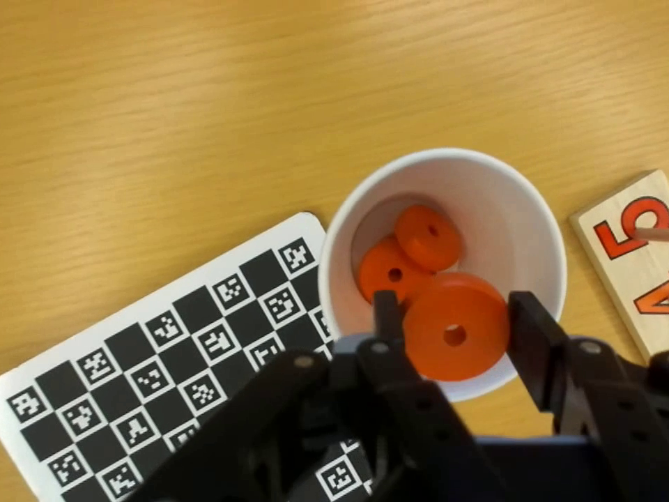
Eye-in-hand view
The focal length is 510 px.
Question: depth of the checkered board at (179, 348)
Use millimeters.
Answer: approximately 278 millimeters

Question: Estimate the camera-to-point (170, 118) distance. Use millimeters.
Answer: approximately 282 millimeters

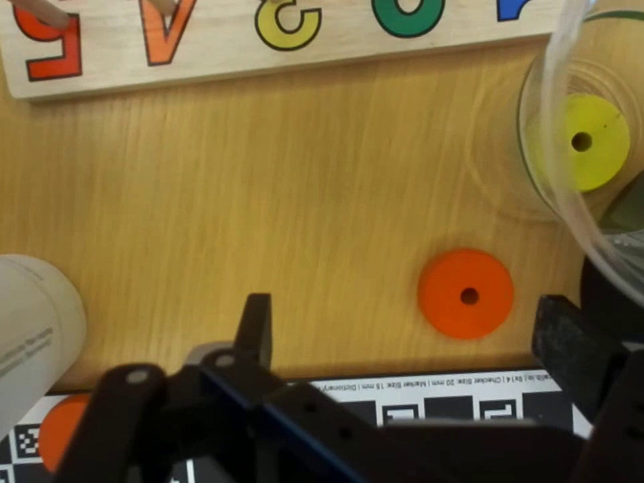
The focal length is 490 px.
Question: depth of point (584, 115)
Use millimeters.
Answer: approximately 188 millimeters

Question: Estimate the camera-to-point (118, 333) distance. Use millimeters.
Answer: approximately 212 millimeters

